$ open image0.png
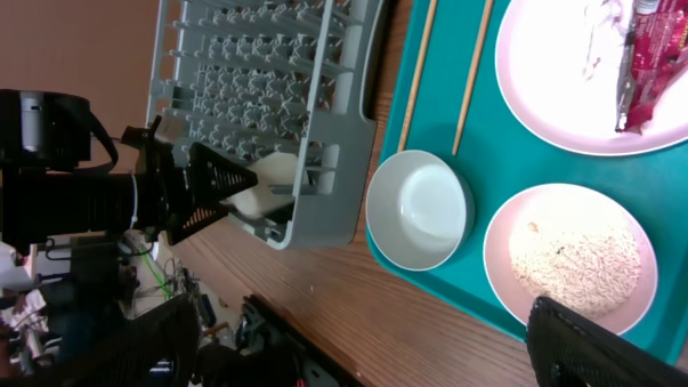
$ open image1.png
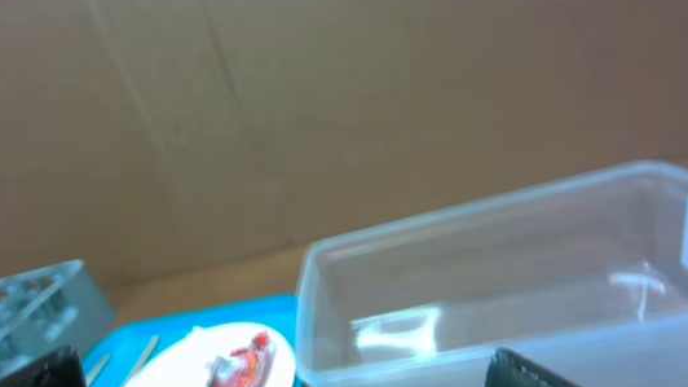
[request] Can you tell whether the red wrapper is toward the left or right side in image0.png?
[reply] right
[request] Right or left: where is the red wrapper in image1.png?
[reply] left
